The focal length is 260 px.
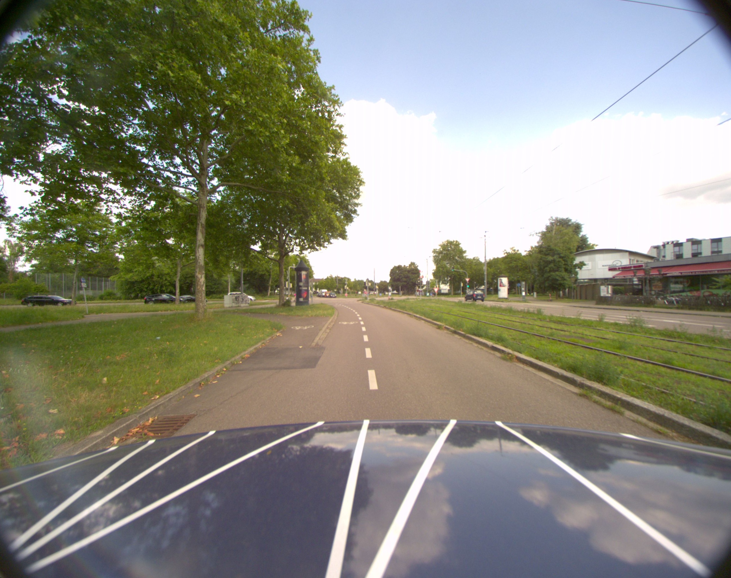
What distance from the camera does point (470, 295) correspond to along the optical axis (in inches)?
1425

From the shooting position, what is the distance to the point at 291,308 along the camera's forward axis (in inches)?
843

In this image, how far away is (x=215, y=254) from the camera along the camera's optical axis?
2201cm

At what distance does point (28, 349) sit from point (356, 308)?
63.3 feet

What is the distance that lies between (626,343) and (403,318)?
8884 millimetres

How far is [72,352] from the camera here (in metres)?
6.07

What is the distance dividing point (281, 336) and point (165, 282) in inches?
2128

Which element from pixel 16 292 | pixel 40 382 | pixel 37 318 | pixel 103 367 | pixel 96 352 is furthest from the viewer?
pixel 16 292

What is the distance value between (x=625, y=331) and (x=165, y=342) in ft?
50.1

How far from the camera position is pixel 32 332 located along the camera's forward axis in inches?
389

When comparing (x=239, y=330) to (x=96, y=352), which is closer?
(x=96, y=352)

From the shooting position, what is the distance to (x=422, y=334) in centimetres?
935

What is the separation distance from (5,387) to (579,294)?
5278 centimetres

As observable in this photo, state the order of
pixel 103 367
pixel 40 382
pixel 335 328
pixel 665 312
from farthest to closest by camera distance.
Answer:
pixel 665 312
pixel 335 328
pixel 103 367
pixel 40 382

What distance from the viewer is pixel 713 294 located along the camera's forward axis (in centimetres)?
2115

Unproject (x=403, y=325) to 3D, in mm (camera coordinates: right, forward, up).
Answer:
(1732, 11959, -1547)

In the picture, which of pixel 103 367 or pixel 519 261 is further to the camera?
pixel 519 261

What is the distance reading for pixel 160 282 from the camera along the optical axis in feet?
163

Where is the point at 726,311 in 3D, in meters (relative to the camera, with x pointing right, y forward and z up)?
(23.76, 16.94, -1.27)

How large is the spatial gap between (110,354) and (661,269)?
125ft

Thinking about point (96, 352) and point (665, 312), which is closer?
point (96, 352)

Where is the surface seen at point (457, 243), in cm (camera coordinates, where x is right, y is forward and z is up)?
(2801, 7956, 1503)

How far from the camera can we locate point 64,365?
520 centimetres
